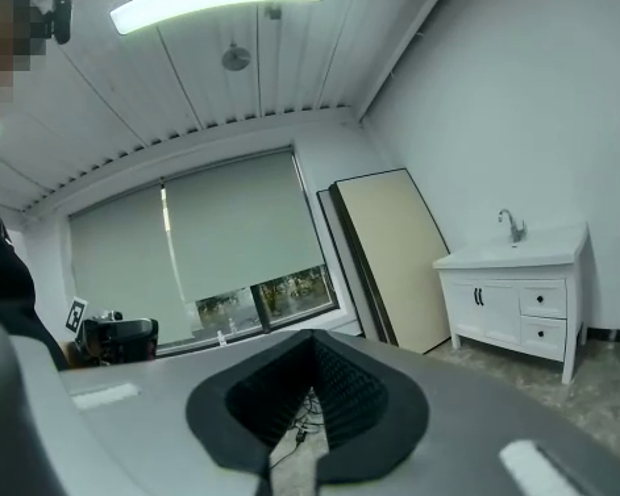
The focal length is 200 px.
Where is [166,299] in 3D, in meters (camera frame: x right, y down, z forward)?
(-1.742, 0.649, 2.129)

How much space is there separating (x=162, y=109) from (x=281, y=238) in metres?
1.950

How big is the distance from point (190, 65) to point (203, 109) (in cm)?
60.6

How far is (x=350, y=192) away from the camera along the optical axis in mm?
1914

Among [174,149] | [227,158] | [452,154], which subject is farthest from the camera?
[227,158]

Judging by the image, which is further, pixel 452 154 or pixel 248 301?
pixel 248 301

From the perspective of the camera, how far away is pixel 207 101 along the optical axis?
1642mm

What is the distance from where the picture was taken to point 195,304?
2213 millimetres

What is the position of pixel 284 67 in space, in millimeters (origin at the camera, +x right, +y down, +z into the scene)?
(-260, -1755, 1509)

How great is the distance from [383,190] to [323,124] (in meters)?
1.279

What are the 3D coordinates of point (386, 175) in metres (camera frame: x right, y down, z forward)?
(0.838, -0.789, 2.011)

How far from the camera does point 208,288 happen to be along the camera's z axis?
2222 mm

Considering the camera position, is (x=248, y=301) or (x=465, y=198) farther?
(x=248, y=301)

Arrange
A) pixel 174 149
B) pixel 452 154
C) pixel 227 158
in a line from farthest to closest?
pixel 227 158
pixel 174 149
pixel 452 154

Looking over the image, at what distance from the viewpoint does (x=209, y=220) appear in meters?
2.267

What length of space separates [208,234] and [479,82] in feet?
9.932

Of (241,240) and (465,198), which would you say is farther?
(241,240)

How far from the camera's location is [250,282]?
91.09 inches

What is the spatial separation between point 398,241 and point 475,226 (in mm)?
734

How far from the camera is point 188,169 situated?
2243 mm

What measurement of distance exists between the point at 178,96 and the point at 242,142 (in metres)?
0.928

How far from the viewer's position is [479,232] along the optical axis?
143.0 centimetres

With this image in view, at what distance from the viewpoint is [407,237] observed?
1840mm
